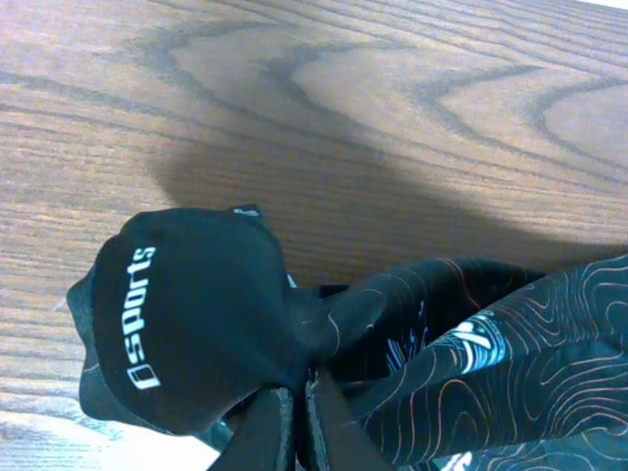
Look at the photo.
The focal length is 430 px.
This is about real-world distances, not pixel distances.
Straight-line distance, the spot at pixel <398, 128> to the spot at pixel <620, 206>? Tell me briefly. approx 197mm
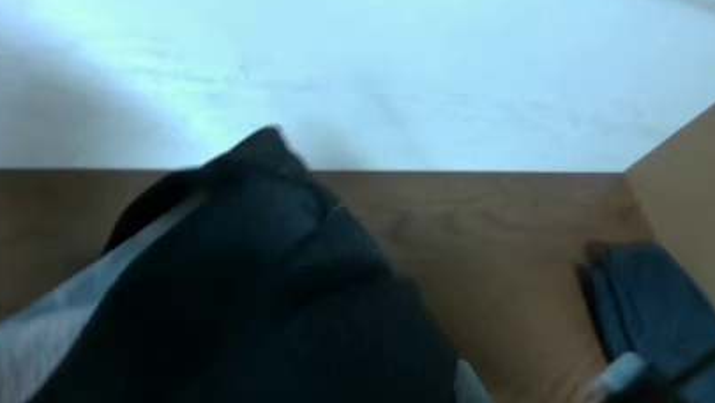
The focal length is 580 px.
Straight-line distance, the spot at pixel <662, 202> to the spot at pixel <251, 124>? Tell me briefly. approx 736mm
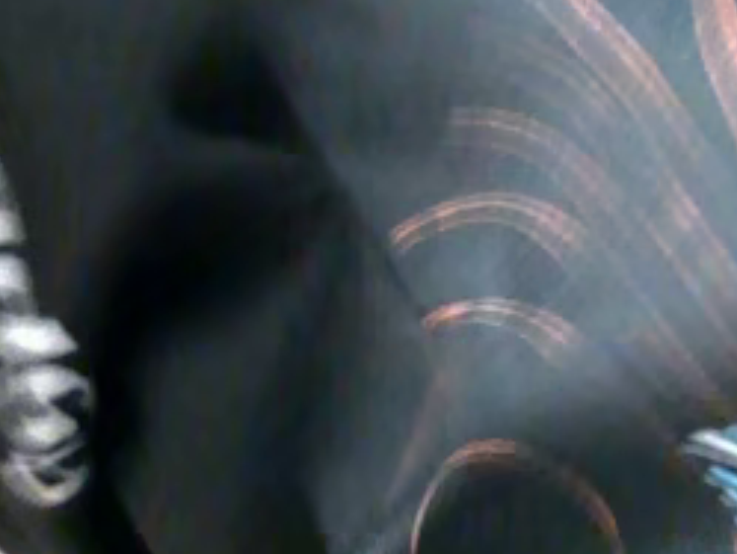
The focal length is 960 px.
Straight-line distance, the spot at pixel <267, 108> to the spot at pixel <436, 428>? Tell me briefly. approx 58mm
